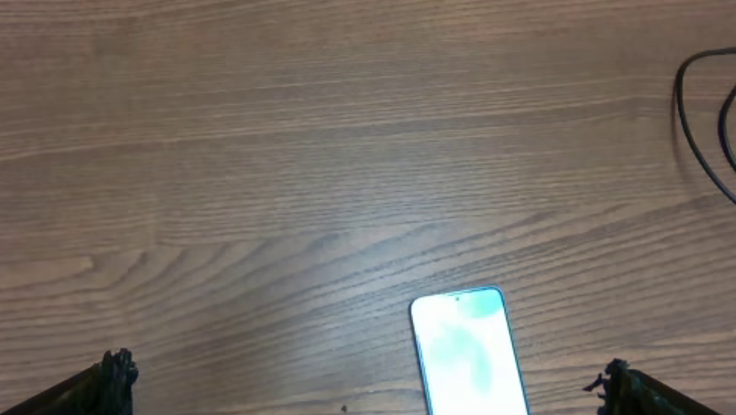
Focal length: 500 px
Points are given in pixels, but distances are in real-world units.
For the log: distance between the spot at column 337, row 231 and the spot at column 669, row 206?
11.8 in.
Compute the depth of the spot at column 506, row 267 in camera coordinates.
16.0 in.
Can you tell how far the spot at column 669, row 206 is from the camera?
17.3 in.
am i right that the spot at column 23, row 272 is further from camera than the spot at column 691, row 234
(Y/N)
N.
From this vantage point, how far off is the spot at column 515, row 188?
16.9 in.
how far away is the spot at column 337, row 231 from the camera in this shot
15.8 in.
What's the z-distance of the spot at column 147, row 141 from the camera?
15.9 in.
